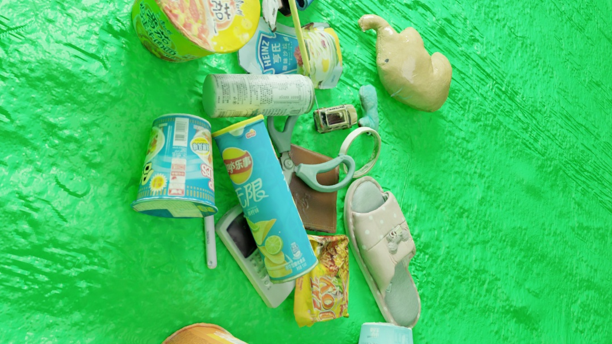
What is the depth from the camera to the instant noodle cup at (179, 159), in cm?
62.4
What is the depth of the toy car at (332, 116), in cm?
84.4
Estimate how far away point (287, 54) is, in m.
0.776
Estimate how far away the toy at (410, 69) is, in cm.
94.8
